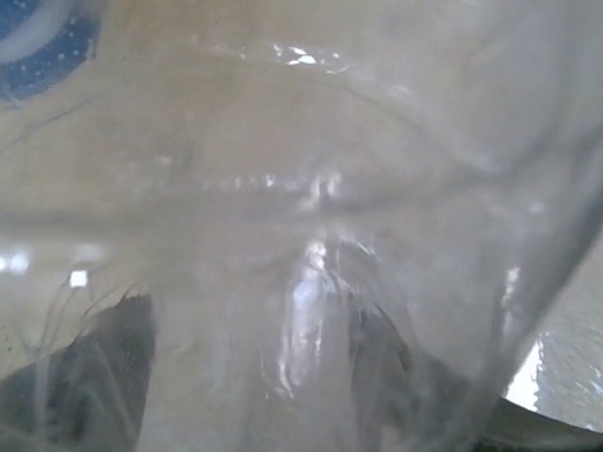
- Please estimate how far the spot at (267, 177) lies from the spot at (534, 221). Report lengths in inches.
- 5.2 inches
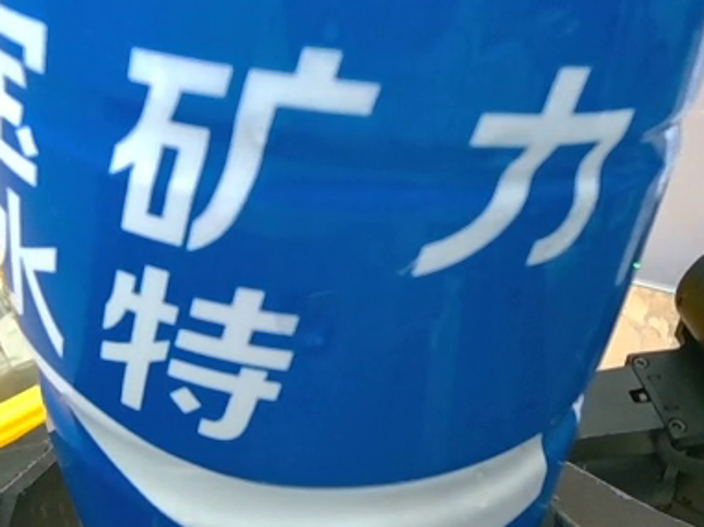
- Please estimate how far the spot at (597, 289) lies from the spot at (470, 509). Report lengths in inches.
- 0.9 inches
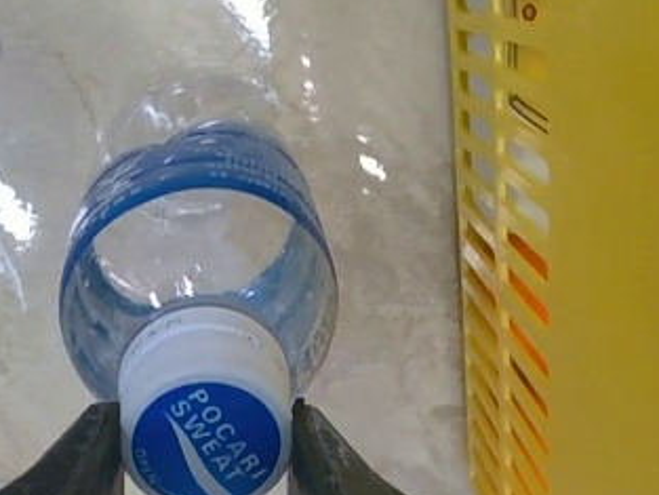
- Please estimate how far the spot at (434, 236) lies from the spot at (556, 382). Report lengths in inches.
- 4.6 inches
